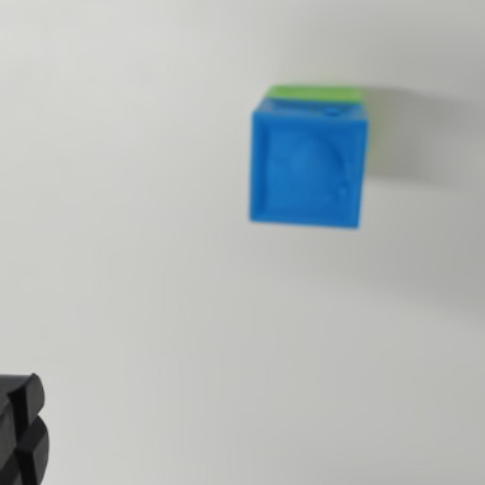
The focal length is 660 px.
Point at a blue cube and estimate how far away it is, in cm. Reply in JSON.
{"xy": [309, 140], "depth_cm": 31.0}
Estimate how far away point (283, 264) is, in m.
0.436
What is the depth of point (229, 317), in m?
0.446
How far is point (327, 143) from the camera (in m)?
0.310
